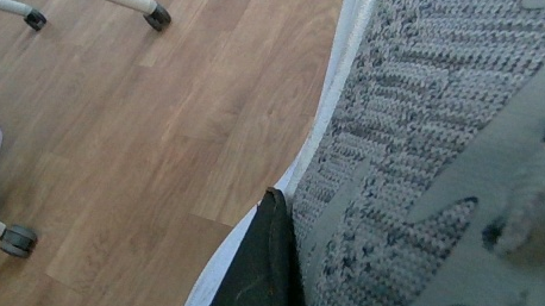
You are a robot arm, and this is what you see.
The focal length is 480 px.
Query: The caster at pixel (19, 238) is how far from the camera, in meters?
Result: 0.750 meters
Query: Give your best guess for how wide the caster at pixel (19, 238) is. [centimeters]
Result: 5.2 centimeters
